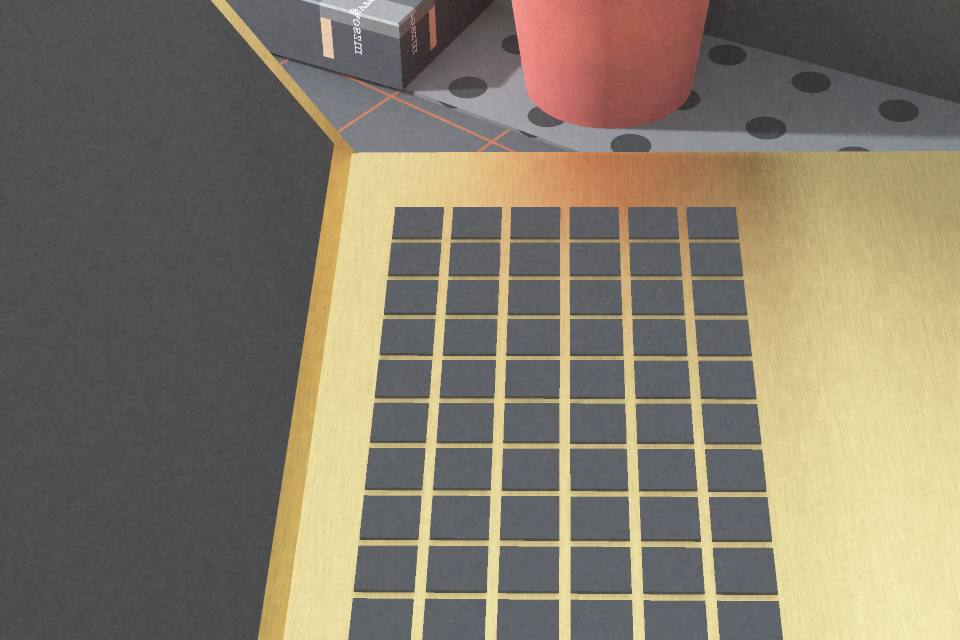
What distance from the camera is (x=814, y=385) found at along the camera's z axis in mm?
583

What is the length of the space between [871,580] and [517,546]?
3.69 inches

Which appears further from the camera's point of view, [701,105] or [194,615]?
[701,105]

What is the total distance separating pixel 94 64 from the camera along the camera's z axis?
55.5cm

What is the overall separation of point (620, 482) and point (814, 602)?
6.5cm

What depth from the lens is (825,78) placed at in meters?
0.729

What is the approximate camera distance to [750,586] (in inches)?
20.56

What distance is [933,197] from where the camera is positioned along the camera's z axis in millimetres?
652

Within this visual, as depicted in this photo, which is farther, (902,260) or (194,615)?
(902,260)

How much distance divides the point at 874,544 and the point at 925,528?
1.6 centimetres

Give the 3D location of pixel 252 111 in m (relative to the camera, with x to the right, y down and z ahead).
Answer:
(-0.071, -0.065, 0.627)

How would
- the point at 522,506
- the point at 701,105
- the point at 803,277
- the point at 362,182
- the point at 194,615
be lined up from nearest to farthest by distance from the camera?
the point at 194,615 < the point at 522,506 < the point at 803,277 < the point at 362,182 < the point at 701,105

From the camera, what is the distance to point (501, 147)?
704 mm

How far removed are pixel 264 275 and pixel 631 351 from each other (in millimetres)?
111

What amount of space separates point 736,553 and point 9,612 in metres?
0.199

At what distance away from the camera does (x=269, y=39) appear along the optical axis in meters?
0.747

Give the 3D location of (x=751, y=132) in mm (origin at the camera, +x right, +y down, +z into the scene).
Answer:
(96, -66, 704)

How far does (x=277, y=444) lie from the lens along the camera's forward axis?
552 mm

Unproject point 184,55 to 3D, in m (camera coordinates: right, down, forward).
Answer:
(-0.089, -0.080, 0.604)

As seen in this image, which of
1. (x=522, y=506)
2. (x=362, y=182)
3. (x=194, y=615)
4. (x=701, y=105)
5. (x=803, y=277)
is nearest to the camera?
(x=194, y=615)

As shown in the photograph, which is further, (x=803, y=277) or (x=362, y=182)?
(x=362, y=182)

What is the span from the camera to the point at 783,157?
0.671m

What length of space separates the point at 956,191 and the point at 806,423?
12.7cm
